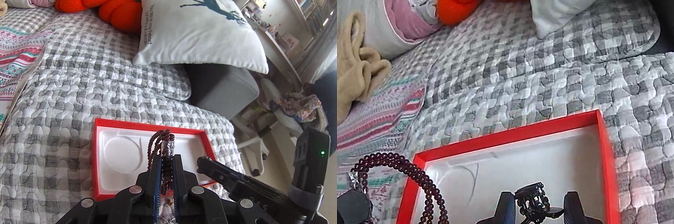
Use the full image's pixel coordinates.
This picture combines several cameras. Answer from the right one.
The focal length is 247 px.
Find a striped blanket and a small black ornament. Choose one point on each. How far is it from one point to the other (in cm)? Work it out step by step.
Striped blanket: pixel (358, 152), depth: about 54.2 cm
Small black ornament: pixel (533, 206), depth: about 12.1 cm
Offset across the image: about 49.9 cm
Depth offset = 54.2 - 12.1 = 42.1 cm
Total distance = sqrt(offset across the image^2 + depth offset^2) = sqrt(49.9^2 + 42.1^2) = 65.3 cm
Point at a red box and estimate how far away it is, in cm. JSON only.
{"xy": [604, 147], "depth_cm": 14.3}
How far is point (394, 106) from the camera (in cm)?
54.9
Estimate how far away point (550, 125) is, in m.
0.176
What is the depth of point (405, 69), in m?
0.662
